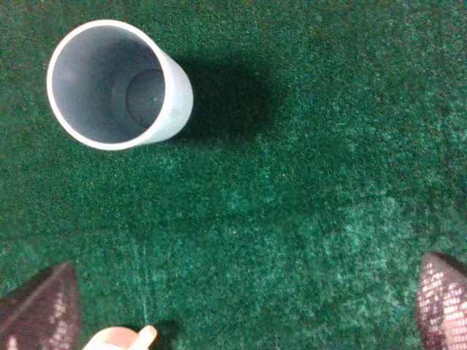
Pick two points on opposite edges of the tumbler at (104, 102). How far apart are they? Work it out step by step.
True size: about 7.4 cm
Edges: (72, 137), (157, 46)
Size in the image = sqrt((157 - 72)^2 + (137 - 46)^2) = 125 px
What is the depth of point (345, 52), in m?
0.354
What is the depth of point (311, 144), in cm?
36.1
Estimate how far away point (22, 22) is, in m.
0.368
